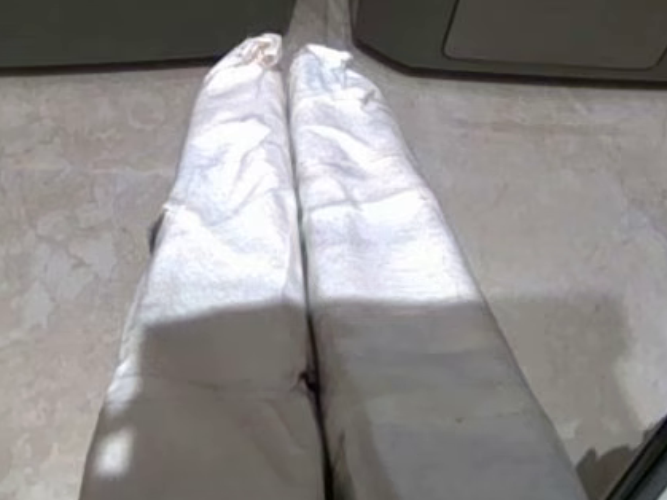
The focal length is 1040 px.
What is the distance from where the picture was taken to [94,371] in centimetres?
75.8

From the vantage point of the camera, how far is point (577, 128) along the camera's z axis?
0.864 meters

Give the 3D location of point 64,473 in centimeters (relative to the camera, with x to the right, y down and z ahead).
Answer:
(-19.2, 15.7, 73.0)

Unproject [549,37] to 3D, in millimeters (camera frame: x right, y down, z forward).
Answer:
(160, -163, 801)

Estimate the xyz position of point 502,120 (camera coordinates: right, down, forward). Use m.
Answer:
(0.133, -0.108, 0.864)

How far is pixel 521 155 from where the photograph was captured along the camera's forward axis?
2.797ft

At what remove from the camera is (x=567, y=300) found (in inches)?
31.79

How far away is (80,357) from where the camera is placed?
0.763 m

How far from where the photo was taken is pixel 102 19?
78.1 cm

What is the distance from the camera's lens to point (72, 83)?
85.4 cm

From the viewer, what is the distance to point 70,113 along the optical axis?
84.1 centimetres

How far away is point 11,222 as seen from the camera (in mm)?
801
